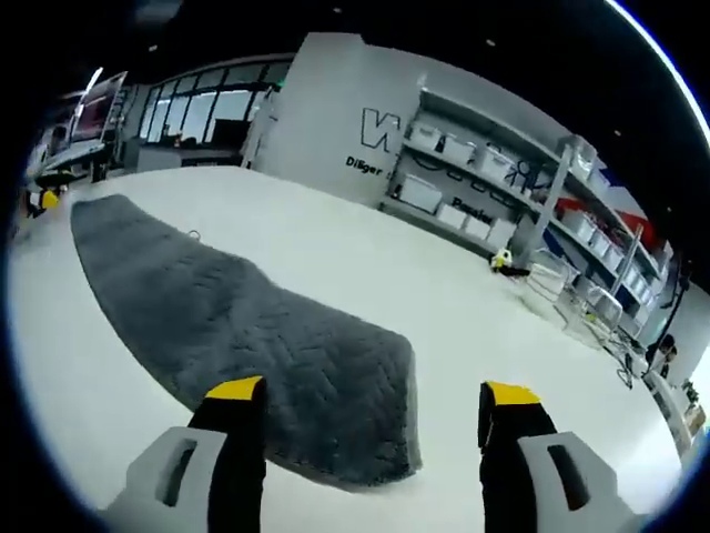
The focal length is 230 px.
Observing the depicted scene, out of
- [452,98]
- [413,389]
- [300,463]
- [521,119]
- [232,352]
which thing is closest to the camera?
[300,463]

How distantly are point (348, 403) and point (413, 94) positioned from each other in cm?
288.5

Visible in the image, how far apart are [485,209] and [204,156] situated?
3124 mm

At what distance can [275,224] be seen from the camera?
0.445 metres

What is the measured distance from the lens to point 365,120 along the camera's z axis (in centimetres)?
223.2

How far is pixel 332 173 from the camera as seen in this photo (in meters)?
2.538

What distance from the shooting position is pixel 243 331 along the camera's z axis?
182mm

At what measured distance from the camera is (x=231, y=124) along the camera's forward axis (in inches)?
108.53

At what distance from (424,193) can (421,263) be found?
1778mm

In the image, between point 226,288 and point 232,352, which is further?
point 226,288

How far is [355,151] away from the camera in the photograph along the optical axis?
239.9cm

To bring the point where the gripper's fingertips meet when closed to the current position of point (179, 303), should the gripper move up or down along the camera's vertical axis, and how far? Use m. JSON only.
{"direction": "up", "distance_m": 0.029}

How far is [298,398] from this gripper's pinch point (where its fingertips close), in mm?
73

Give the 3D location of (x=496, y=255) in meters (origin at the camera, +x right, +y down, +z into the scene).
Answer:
(0.502, -0.081, 0.819)

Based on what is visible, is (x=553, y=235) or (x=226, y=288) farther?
(x=553, y=235)

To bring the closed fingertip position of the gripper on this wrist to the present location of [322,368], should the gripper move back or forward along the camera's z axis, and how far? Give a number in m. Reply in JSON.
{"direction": "forward", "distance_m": 0.054}

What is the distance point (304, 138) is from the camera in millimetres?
2372

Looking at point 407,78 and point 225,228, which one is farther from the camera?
point 407,78

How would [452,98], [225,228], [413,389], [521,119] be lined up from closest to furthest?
[413,389], [225,228], [452,98], [521,119]

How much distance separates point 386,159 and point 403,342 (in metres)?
2.546

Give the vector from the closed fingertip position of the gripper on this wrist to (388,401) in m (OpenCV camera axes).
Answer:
(0.005, 0.045, 0.043)

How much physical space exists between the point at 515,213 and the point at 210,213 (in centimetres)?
284.8

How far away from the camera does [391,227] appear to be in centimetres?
76.8

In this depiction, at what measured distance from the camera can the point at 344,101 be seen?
215.1 centimetres

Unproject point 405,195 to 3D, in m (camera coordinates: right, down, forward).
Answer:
(0.358, -0.772, 2.134)

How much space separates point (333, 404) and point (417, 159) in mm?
2617

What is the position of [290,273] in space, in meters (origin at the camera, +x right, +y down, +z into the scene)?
(-0.107, -0.004, 0.309)
